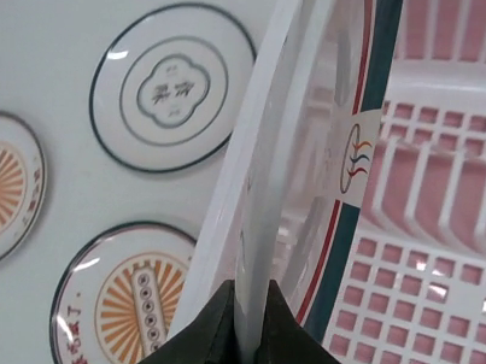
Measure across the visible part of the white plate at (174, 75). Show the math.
Actual size ≈ 17.6 cm
Edges: (141, 169), (196, 3)
Size in pixels = √((196 - 141)² + (169 - 3)²) = 175 px
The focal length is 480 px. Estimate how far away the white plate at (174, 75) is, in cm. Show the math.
Distance from the camera = focal length × actual size / size in pixels = 480 × 17.6 / 175 = 48.3 cm
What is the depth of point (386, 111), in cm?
40.0
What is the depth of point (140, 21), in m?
0.493
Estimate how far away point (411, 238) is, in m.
0.370
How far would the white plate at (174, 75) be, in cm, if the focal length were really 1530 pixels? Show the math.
Distance from the camera = focal length × actual size / size in pixels = 1530 × 17.6 / 175 = 153.9 cm
